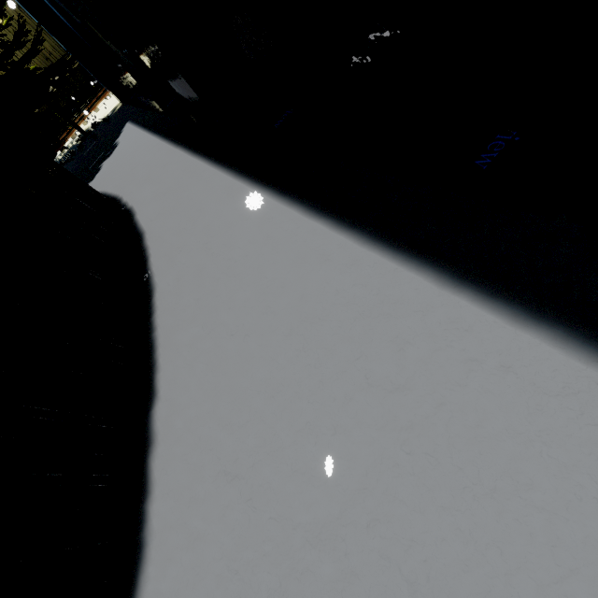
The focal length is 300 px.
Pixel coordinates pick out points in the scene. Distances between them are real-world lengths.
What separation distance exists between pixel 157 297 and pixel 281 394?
207 centimetres

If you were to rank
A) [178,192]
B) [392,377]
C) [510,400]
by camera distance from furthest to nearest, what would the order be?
[178,192] > [392,377] > [510,400]

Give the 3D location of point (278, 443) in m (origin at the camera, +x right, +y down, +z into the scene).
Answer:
(-0.12, 0.84, 1.74)

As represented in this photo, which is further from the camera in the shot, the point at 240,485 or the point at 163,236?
the point at 163,236

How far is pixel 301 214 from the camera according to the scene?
2.61 metres

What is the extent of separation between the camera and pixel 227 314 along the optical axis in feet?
8.23

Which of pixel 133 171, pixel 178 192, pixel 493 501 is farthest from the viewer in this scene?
pixel 133 171

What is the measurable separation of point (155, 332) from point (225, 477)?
5.51 ft

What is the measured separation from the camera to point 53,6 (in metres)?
8.46

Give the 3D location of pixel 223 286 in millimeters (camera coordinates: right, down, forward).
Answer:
(-682, -114, 2711)

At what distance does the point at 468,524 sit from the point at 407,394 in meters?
0.54

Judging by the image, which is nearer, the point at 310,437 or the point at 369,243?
the point at 310,437

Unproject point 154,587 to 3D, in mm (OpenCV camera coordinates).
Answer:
(-842, 1681, 1743)

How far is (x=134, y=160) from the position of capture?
650 cm

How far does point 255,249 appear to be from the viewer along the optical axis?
8.89 feet

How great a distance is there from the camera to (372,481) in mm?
1412

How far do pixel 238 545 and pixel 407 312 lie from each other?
1562 mm

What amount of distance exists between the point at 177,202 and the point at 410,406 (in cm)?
400

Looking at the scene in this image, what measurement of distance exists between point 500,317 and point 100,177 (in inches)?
355

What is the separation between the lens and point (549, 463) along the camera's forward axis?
3.72 feet

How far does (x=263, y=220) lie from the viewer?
2.87 metres

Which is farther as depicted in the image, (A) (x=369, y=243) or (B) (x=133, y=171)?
(B) (x=133, y=171)

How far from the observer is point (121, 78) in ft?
33.5
